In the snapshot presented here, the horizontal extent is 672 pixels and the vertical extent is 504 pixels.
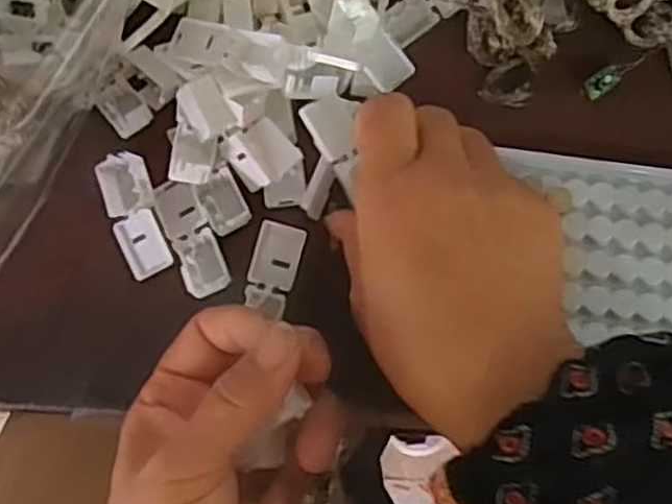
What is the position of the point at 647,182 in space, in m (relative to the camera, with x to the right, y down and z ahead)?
(0.142, -0.032, 0.340)

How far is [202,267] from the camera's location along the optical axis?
0.346 m

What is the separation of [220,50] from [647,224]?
0.671 feet

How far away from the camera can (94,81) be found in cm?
35.5

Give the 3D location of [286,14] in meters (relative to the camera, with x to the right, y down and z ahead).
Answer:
(-0.023, -0.110, 0.351)

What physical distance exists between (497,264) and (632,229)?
0.371ft

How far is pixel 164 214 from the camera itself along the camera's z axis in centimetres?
35.0

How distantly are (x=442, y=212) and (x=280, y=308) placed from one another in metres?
0.105

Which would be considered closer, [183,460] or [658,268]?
[183,460]

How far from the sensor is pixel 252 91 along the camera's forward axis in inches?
13.01

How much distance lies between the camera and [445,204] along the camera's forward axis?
258 mm

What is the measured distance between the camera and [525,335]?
0.250 metres

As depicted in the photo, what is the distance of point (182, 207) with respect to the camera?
35.3cm

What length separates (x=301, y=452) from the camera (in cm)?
27.2

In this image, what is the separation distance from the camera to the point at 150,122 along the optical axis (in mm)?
356

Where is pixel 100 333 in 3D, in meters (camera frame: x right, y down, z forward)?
(-0.102, 0.035, 0.346)

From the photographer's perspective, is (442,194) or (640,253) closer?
(442,194)

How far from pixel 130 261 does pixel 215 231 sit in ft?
0.127

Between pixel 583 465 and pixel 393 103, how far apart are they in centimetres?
14.3

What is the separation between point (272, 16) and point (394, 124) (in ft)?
0.364

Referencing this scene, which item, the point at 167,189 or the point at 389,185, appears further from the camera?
the point at 167,189
